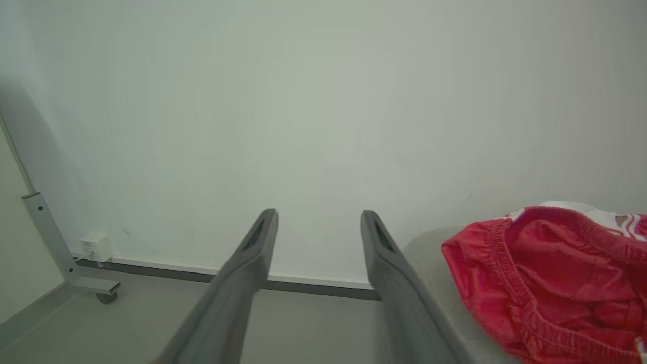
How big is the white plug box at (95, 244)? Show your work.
Actual span ≈ 11.3 cm
Edges: (91, 233), (103, 262)
Span in pixels = √((103 − 91)² + (262 − 233)²) = 31 px
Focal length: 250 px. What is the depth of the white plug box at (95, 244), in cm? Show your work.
Distance = focal length × actual span / span in pixels = 250 × 11.3 / 31 = 91.1 cm
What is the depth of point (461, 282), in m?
0.283
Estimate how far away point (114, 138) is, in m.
0.712
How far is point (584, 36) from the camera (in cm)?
42.1
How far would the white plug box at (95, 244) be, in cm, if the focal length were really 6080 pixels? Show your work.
Distance = focal length × actual span / span in pixels = 6080 × 11.3 / 31 = 2216.3 cm
